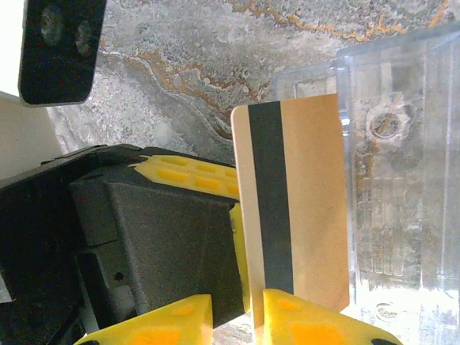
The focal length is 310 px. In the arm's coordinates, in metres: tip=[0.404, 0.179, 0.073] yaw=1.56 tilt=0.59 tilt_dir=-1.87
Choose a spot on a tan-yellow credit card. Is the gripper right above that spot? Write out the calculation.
Tan-yellow credit card: at (288, 140)
Going straight down, the gripper lands at: (234, 307)
Offset right in the image ~ 0.009 m
Offset up in the image ~ 0.049 m
Image right, in the arm's axes = (cos(yaw), sin(yaw)) = (cos(1.56), sin(1.56)) = (0.011, 1.000)
Image up, in the arm's axes = (-sin(yaw), cos(yaw)) = (-1.000, 0.011)
Move = offset right * image right + offset up * image up = 0.009 * (0.011, 1.000) + 0.049 * (-1.000, 0.011) = (-0.049, 0.010) m
Goal = tip + move = (0.404, 0.179) + (-0.049, 0.010) = (0.355, 0.189) m
Distance to move = sqrt((-0.049)**2 + 0.010**2) = 0.050 m
Lined up (within 0.02 m)? 0.050 >= 0.02, so no
